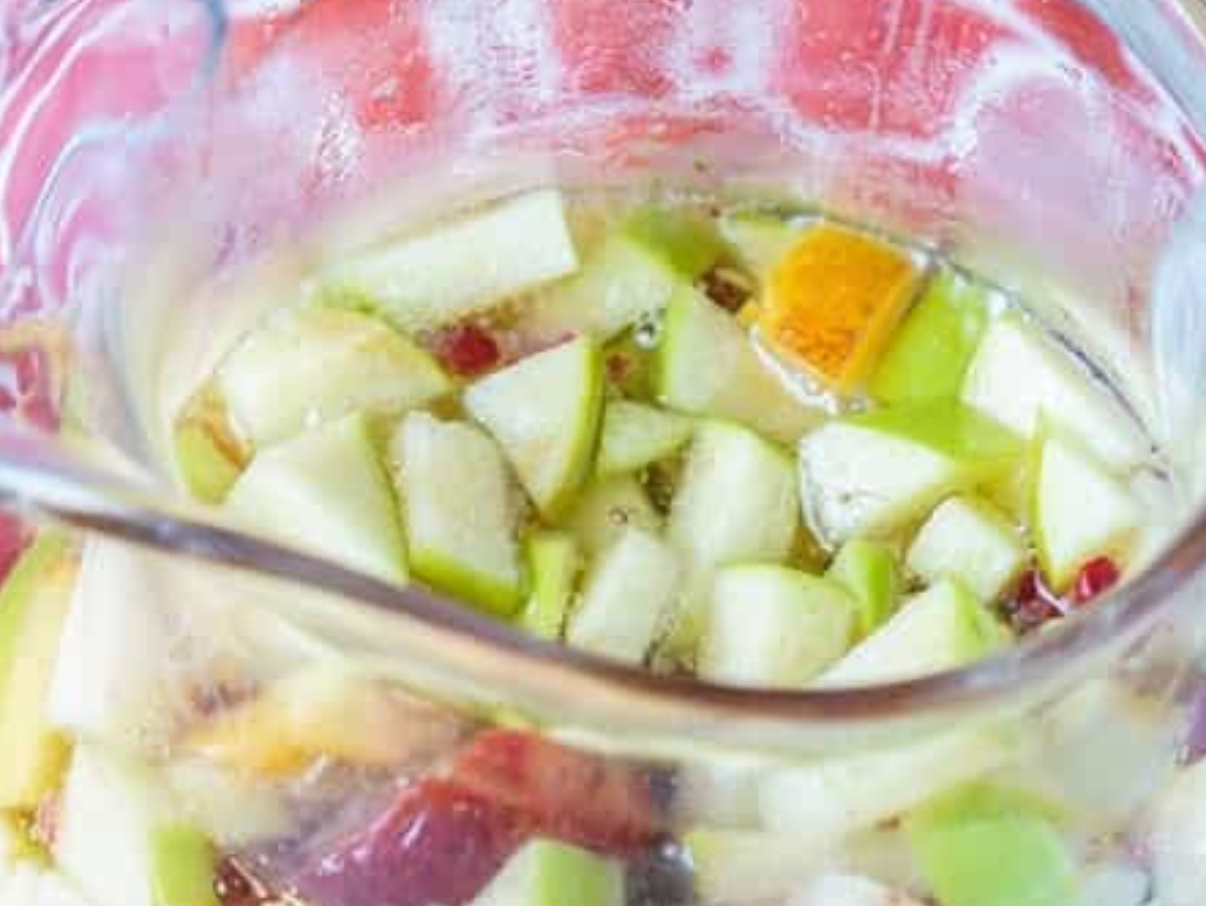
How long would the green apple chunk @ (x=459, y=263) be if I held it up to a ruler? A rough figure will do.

22 millimeters

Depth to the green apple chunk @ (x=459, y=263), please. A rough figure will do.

513 millimeters

